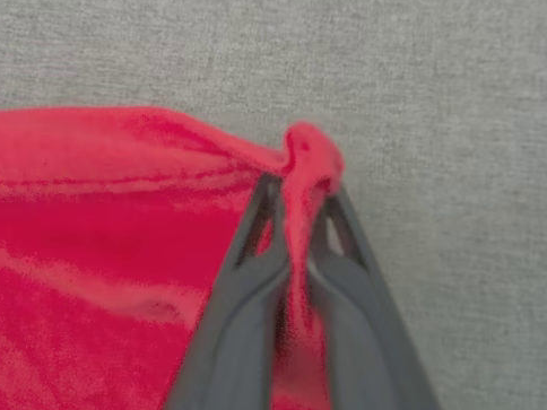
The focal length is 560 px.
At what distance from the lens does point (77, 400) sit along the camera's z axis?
170mm

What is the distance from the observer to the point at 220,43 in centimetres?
18.6

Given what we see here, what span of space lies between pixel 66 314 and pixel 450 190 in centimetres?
12.4

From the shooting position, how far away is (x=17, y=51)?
193 millimetres

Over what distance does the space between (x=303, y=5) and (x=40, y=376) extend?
0.479 ft

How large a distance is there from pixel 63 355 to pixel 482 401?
0.404ft

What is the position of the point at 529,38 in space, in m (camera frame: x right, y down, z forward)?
(0.085, -0.055, 0.177)

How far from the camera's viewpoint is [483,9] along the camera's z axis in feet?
0.592

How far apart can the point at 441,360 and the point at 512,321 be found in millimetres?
24

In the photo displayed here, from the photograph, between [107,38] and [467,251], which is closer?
[467,251]

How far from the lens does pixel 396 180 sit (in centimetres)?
17.1

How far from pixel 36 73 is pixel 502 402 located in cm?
18.1

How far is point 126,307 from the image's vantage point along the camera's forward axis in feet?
0.540

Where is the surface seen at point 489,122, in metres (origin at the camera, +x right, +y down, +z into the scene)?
(0.069, -0.026, 0.172)

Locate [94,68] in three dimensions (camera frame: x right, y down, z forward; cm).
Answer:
(-6.2, -4.7, 18.8)

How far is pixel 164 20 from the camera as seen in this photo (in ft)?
0.622

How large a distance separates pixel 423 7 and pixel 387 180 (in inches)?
2.48

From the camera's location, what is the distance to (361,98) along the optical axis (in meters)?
0.177

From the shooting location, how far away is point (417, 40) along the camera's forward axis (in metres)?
0.180
